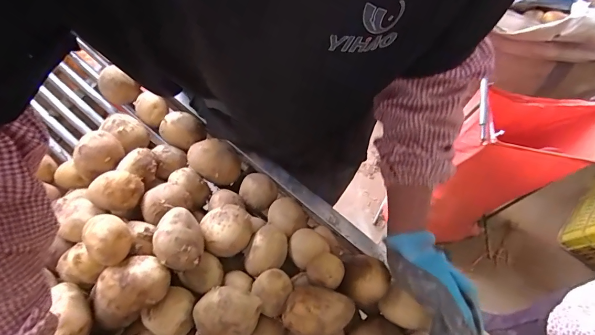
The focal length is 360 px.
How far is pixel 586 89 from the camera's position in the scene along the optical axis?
1264 millimetres

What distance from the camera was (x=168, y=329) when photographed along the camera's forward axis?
429 millimetres

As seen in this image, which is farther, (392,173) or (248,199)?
(248,199)

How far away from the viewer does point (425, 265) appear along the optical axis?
15.29 inches

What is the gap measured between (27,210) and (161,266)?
6.73 inches

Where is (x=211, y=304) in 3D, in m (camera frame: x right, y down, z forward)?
(-0.105, 0.166, 0.432)

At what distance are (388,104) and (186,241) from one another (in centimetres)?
30.3

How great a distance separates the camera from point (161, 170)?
1.849ft

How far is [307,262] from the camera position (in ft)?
1.62

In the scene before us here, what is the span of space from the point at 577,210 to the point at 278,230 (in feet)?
5.04

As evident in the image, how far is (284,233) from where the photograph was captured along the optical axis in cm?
51.5

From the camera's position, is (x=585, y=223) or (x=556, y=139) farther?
(x=585, y=223)

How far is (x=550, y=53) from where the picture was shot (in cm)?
108.5

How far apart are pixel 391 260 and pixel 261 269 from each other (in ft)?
0.58

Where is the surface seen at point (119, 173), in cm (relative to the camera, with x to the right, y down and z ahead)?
(-24.5, 0.8, 49.1)

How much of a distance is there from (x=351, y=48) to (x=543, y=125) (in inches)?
40.94

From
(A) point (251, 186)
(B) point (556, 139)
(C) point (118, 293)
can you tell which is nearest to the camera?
(C) point (118, 293)

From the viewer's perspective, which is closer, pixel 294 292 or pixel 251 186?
pixel 294 292

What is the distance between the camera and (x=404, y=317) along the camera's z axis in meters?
0.47

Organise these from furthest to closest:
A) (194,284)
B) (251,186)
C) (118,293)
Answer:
(251,186)
(194,284)
(118,293)

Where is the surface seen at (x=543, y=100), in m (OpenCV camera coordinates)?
(0.643, -0.176, 0.929)

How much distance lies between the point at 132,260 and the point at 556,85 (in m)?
1.48

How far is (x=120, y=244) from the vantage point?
42.6 centimetres
